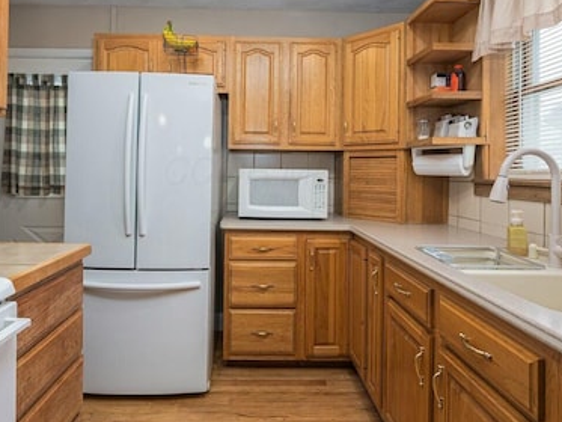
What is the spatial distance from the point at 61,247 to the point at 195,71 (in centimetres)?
164

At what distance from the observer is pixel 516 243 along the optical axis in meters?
1.71

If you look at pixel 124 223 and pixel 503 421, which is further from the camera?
pixel 124 223

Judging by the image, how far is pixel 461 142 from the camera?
83.3 inches

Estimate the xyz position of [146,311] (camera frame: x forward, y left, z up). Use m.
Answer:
(2.18, 0.73, -0.53)

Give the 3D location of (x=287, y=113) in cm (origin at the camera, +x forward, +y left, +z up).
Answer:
(273, -3, 69)

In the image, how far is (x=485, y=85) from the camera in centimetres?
209

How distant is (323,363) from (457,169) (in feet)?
4.69

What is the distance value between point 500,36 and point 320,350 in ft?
6.40

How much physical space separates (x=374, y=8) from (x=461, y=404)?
2668 millimetres

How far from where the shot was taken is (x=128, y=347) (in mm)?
2191

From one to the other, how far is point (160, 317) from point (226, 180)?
123cm

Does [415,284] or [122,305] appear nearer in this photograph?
[415,284]

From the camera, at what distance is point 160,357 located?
7.23 ft

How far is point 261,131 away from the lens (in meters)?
2.73

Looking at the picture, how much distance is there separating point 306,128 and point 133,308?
157 centimetres

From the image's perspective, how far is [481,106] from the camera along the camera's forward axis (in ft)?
7.05

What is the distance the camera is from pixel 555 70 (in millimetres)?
1749

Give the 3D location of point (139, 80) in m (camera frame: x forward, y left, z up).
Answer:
(2.06, 0.77, 0.71)

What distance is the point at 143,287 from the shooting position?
2135 mm

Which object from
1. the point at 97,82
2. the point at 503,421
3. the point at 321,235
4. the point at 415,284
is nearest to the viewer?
the point at 503,421

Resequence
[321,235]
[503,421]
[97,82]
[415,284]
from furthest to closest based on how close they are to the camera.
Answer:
[321,235] → [97,82] → [415,284] → [503,421]

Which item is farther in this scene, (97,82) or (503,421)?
(97,82)
